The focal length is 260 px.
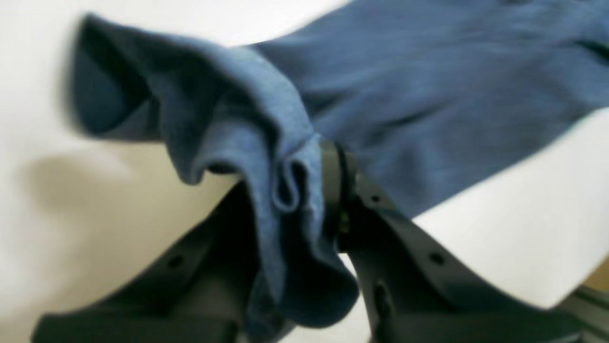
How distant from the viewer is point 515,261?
21.8cm

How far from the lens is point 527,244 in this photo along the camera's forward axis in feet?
0.715
